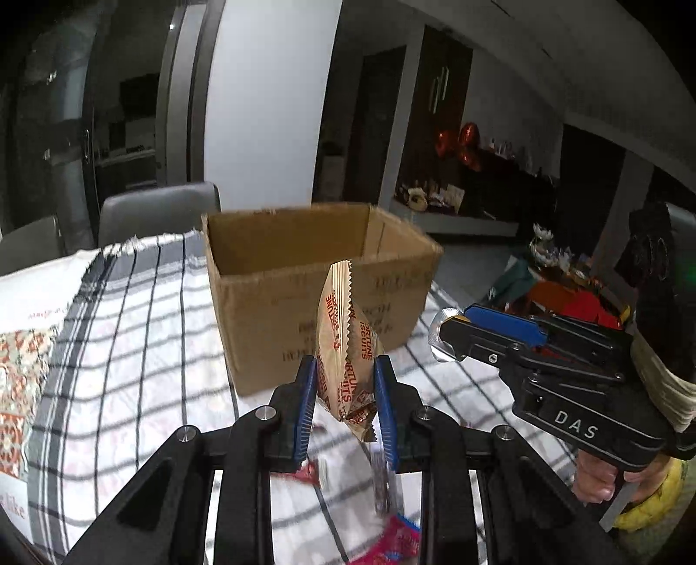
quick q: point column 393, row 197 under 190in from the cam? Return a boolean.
True
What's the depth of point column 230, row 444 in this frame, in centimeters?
~6.3cm.
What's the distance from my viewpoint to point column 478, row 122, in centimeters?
~226.5cm.
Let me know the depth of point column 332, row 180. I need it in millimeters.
~3383mm.
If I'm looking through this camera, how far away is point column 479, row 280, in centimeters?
~216.0cm.
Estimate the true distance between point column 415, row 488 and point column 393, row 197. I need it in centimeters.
~259.3cm.
